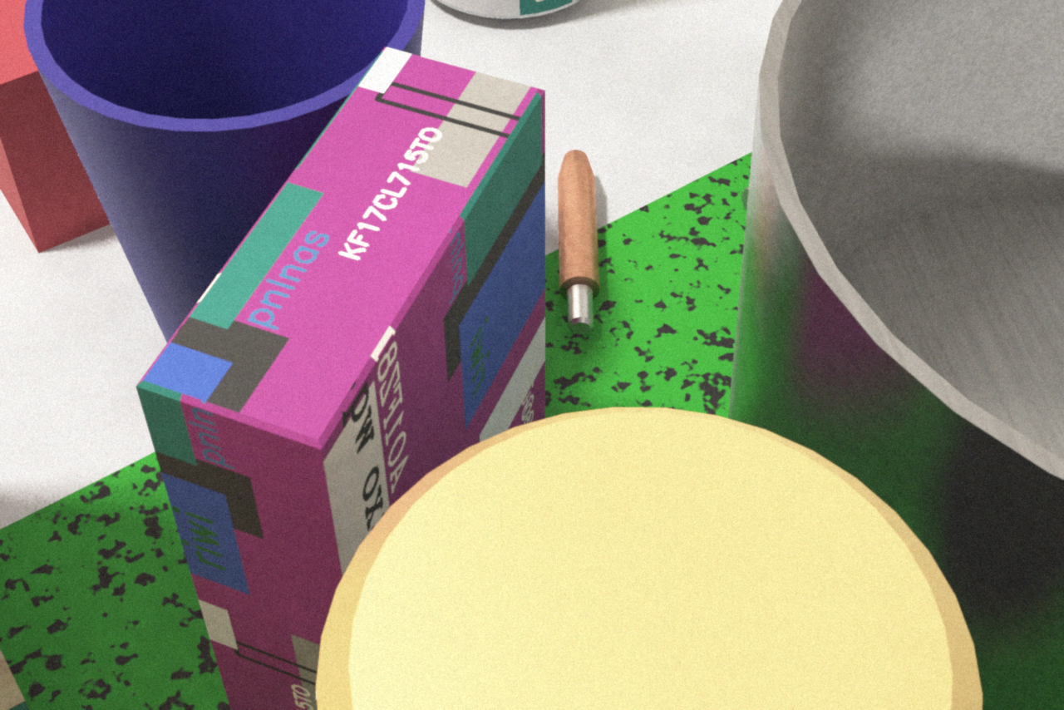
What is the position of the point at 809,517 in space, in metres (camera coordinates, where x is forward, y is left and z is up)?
(0.196, -0.032, -0.019)

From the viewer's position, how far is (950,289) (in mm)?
363

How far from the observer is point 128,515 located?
331 mm

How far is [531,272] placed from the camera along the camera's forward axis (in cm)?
29.3

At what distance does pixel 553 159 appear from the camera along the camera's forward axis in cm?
39.8

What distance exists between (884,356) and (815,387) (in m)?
0.025

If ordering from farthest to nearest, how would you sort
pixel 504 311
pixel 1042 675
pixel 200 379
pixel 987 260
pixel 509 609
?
pixel 987 260 > pixel 504 311 > pixel 1042 675 > pixel 200 379 > pixel 509 609

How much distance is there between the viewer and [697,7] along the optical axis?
1.426 ft

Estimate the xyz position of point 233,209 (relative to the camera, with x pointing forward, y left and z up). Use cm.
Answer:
(29.1, 5.2, 2.5)

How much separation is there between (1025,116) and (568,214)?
0.101m

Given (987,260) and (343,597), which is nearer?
(343,597)

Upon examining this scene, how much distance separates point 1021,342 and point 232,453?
189 mm

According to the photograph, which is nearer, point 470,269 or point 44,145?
point 470,269

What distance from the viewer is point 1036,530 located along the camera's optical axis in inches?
8.98

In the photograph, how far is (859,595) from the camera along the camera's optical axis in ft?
0.620

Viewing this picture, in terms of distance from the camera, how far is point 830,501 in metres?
0.197

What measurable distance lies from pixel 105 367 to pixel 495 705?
0.657 ft

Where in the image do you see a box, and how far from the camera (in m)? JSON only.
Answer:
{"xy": [352, 354], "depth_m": 0.232}
